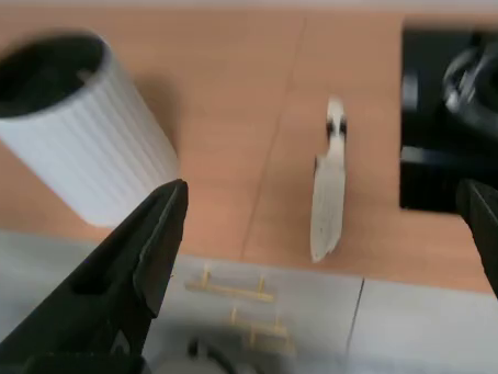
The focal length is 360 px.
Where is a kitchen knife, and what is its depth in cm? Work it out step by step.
Position in the image: (326, 197)
Edges: (314, 179), (346, 181)
Size in pixels = √((346 - 314)² + (181 - 179)²) = 32 px
Physical size ≈ 4.0 cm
Distance = focal length × physical size / size in pixels = 360 × 4.0 / 32 = 45.0 cm
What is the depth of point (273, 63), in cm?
59.0
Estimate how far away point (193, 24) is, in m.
0.662
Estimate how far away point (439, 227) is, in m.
0.417
